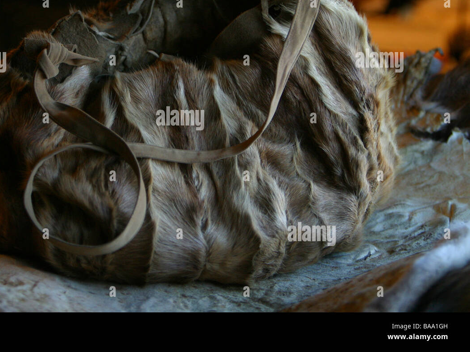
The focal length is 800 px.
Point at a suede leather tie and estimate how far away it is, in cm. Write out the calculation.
Position in the image: (153, 151)
Opposite edges: (23, 200), (318, 8)
Apparent size = sqrt((318 - 23)**2 + (200 - 8)**2) = 352 px
True size ~ 31.4 cm
Distance = focal length * true size / apparent size = 800 * 31.4 / 352 = 71.4 cm
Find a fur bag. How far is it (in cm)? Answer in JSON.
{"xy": [197, 153], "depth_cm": 71.9}
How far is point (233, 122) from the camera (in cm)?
75.6
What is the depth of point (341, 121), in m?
0.77
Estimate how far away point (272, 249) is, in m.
0.74
